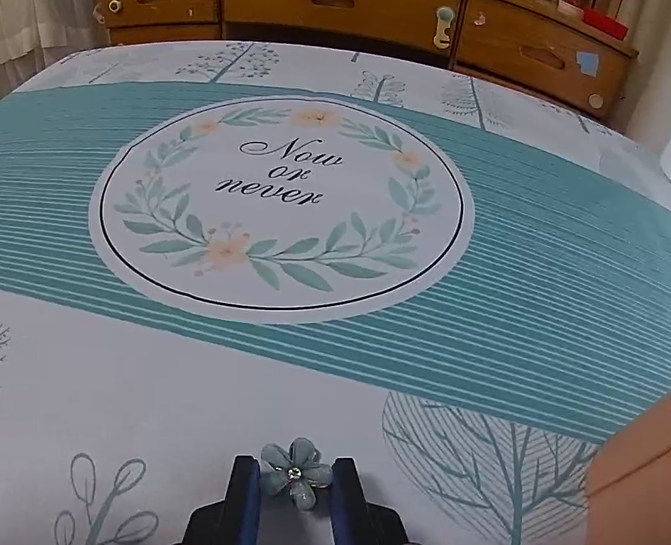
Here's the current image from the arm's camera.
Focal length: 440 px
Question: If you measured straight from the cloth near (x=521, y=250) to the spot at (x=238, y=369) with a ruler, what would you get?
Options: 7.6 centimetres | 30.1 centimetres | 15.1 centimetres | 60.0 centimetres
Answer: 15.1 centimetres

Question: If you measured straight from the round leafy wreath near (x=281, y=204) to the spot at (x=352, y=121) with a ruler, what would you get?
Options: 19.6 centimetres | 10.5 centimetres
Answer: 10.5 centimetres

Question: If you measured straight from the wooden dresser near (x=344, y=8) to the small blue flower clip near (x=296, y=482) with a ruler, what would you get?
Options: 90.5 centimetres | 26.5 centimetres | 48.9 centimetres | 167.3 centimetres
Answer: 90.5 centimetres

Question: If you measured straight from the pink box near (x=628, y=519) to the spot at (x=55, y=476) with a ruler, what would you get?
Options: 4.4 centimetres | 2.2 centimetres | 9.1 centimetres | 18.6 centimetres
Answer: 18.6 centimetres

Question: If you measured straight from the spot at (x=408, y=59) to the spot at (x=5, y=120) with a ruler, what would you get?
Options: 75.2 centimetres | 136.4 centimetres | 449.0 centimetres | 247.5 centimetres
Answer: 75.2 centimetres

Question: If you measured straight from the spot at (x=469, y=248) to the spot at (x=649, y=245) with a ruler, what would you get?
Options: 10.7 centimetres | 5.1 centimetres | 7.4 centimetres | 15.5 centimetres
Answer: 15.5 centimetres

